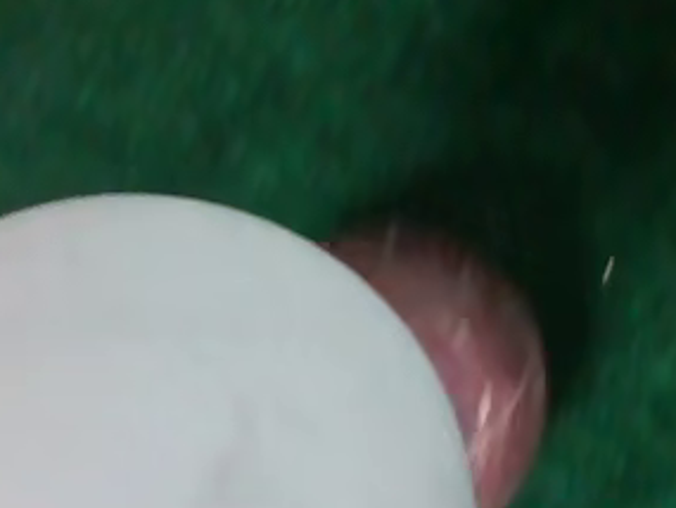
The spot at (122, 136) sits 29.3 cm from the camera.
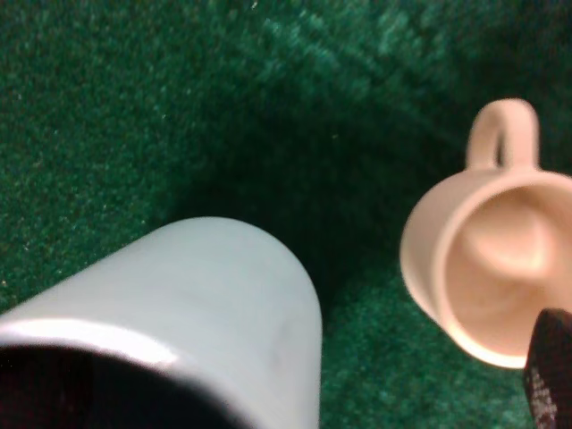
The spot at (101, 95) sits 17.3 cm from the camera.
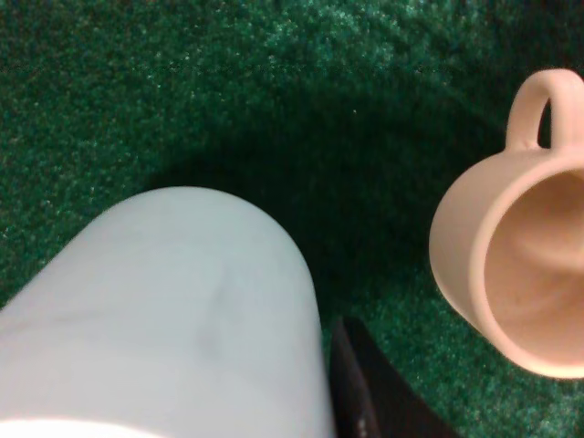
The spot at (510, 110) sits 16.3 cm from the camera.
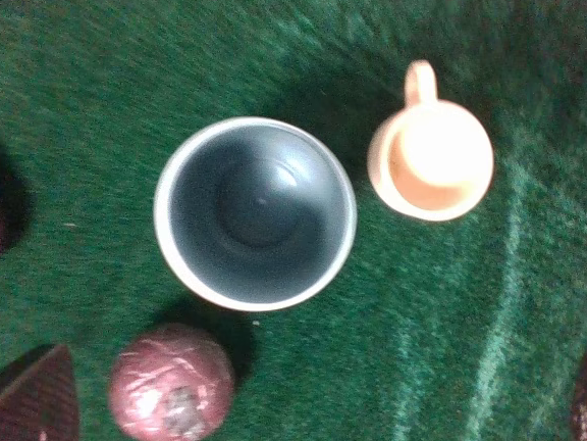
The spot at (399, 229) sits 33.7 cm from the camera.
